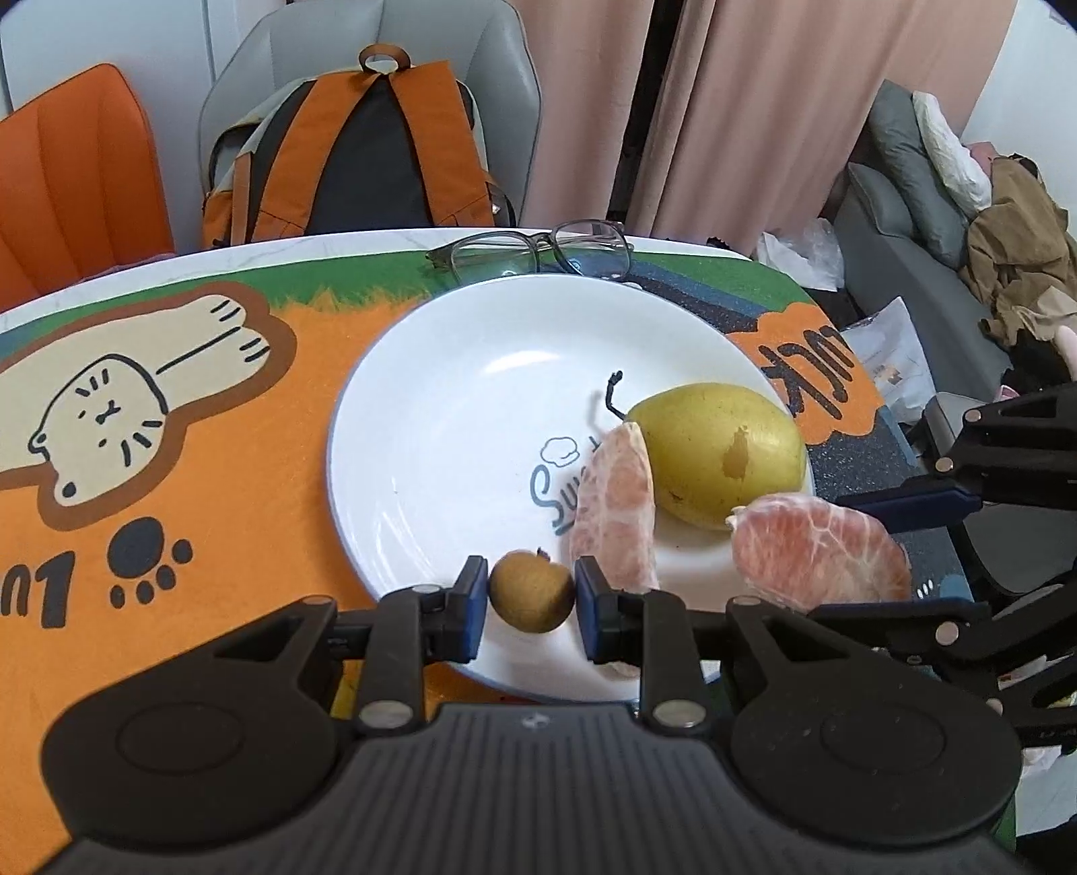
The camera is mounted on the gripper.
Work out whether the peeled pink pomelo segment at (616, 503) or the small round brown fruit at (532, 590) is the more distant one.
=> the peeled pink pomelo segment
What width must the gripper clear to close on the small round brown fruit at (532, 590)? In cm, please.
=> about 2.7 centimetres
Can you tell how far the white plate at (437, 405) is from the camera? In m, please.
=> about 0.223 metres
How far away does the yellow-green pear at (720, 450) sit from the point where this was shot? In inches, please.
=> about 6.8 inches
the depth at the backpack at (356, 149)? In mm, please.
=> about 459 millimetres
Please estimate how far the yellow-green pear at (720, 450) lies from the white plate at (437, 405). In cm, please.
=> about 12.4 centimetres
